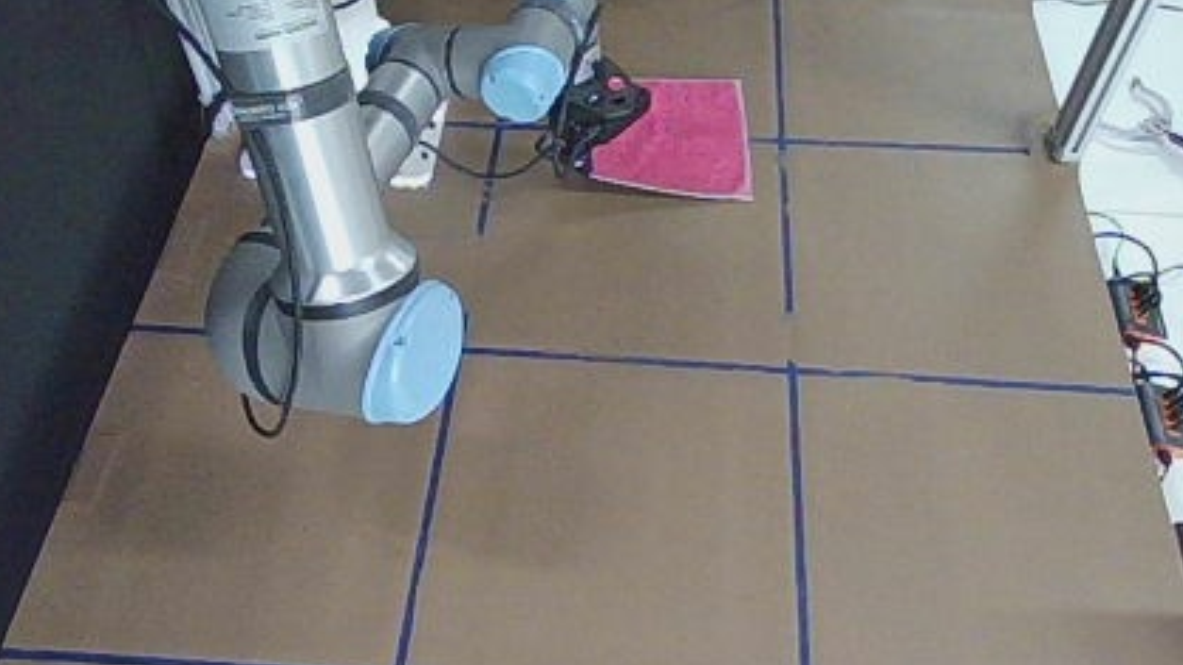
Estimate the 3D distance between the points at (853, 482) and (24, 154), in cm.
98.5
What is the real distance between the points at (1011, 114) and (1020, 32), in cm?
20.1
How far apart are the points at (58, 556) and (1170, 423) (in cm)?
128.4
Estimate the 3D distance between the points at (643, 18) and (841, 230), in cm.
51.7
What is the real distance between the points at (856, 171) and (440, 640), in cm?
85.0
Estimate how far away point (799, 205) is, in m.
1.394
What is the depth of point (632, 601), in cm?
106.7
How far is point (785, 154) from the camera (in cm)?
144.7
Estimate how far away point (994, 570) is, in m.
1.089
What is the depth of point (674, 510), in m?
1.128
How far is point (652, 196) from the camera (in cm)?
140.0
